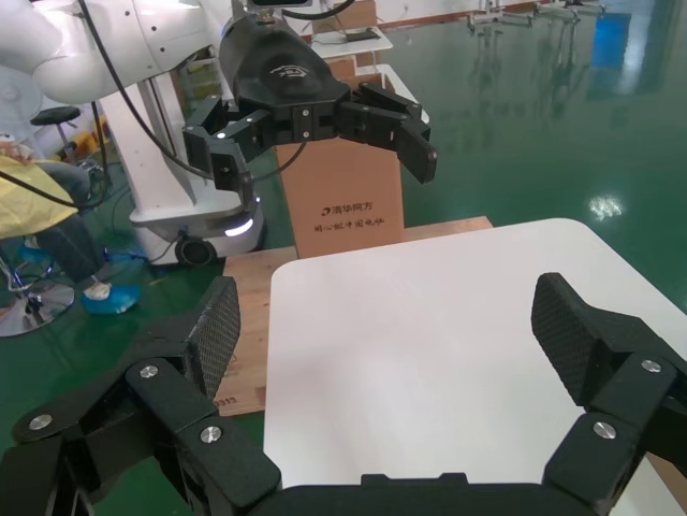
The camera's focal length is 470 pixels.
Q: the point at <584, 466> or the point at <366, 202> nearer to camera
Reply in plain English.
A: The point at <584, 466> is nearer.
Q: Compute the depth of the point at <388, 213> in camera coordinates. [centimetres] No need to be exact. Reply in plain English.
A: 113 cm, roughly.
Q: Give the 3D distance separating the point at <349, 240> and the point at <376, 212>. [centimetres] No need to be exact. Reply in plain English.
A: approx 10 cm
Q: At what distance from the camera does the point at <376, 212> appear, in centimetres? No need to be exact. Reply in plain English.
A: I'd estimate 112 cm.
